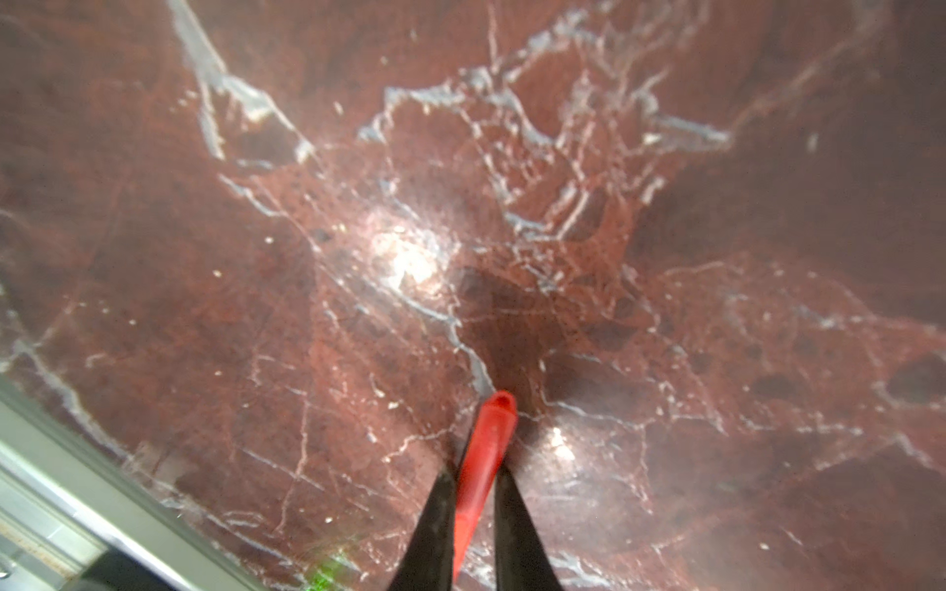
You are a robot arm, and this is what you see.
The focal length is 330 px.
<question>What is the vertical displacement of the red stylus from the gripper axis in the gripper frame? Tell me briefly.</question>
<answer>Approximately 25 mm up.</answer>
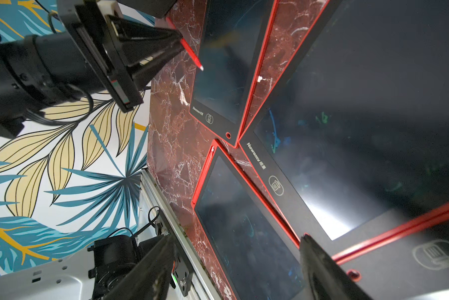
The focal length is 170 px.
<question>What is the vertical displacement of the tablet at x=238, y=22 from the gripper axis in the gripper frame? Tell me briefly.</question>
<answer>Approximately 124 mm up.</answer>
